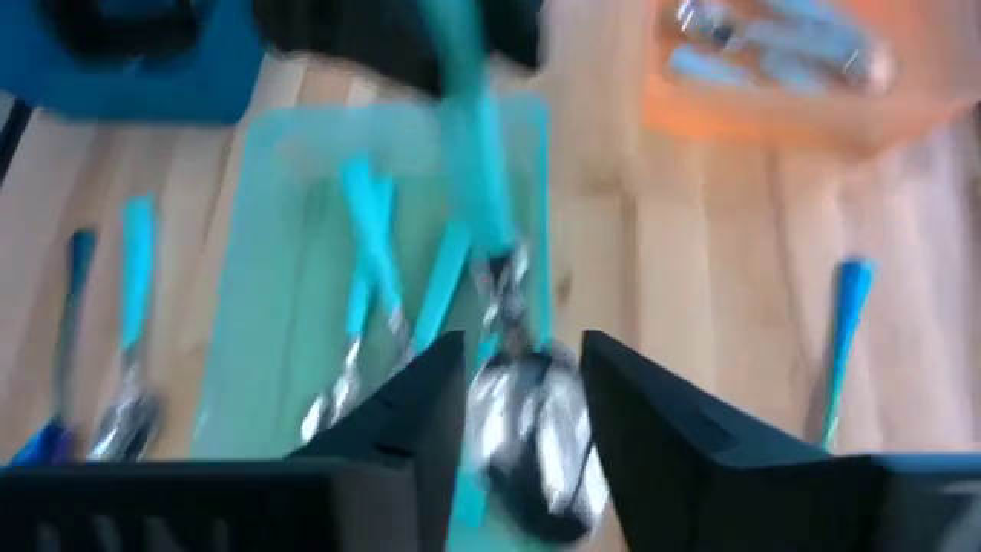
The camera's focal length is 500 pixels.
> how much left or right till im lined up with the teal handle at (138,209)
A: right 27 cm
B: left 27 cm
B
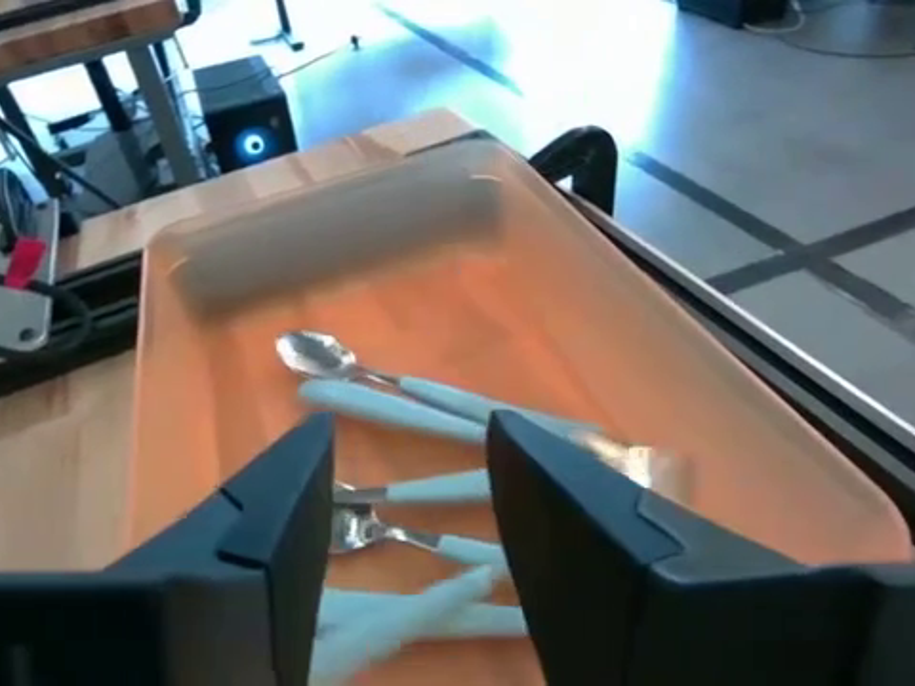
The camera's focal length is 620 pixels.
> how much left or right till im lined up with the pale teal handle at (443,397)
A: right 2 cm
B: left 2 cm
A
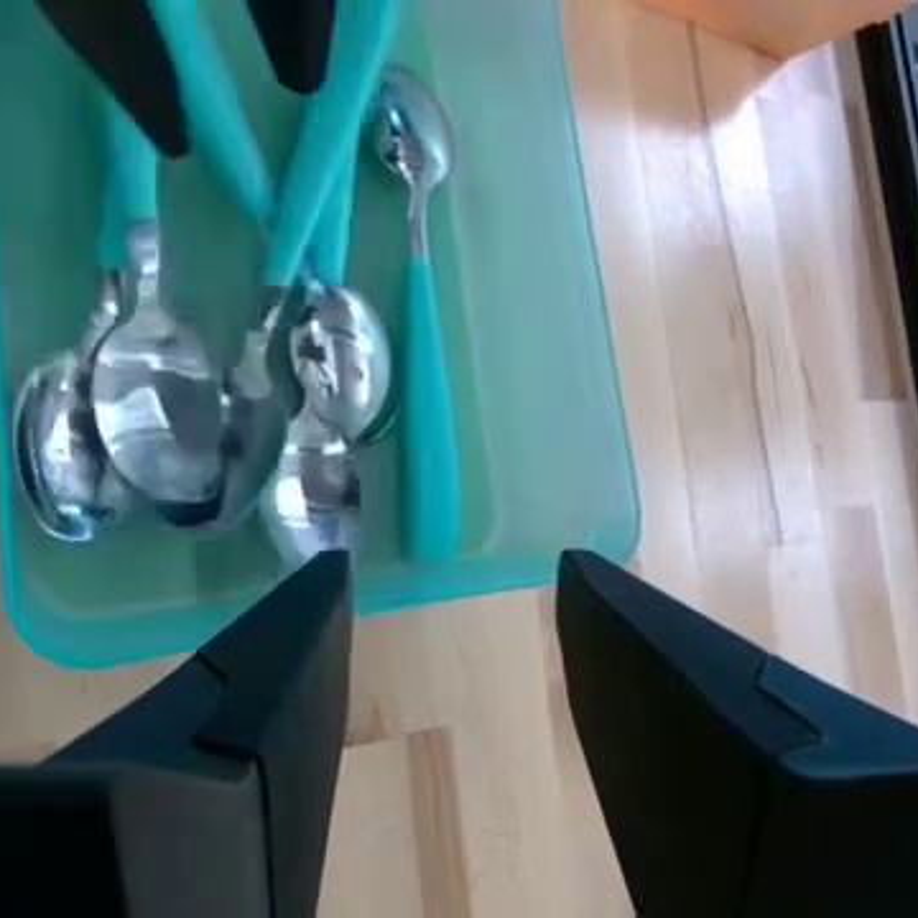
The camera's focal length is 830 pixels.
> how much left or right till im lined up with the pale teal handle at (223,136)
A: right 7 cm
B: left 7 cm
B
